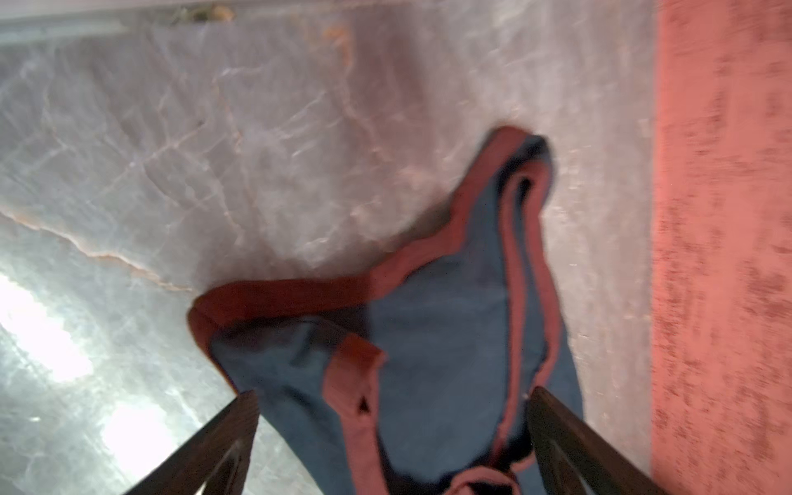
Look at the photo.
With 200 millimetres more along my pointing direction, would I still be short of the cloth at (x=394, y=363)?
No.
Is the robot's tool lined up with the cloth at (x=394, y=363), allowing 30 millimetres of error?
No.
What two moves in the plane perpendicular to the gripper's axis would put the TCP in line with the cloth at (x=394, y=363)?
Right by 2 millimetres, then down by 62 millimetres.
